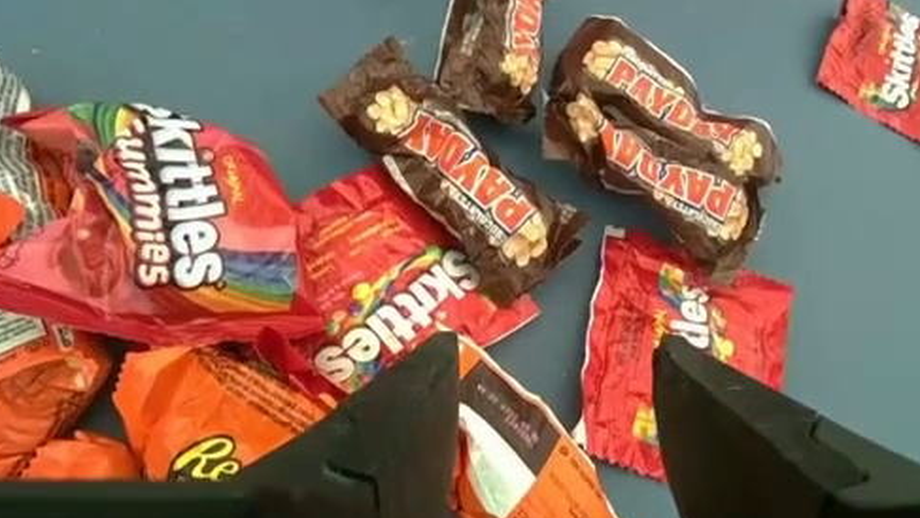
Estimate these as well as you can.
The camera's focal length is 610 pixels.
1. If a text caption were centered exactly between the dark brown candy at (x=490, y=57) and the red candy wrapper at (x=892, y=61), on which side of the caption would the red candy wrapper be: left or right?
right
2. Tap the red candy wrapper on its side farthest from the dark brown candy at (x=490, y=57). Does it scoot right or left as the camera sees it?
left
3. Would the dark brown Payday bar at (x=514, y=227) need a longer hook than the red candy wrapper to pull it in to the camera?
no
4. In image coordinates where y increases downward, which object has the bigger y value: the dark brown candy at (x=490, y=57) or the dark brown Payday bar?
the dark brown Payday bar
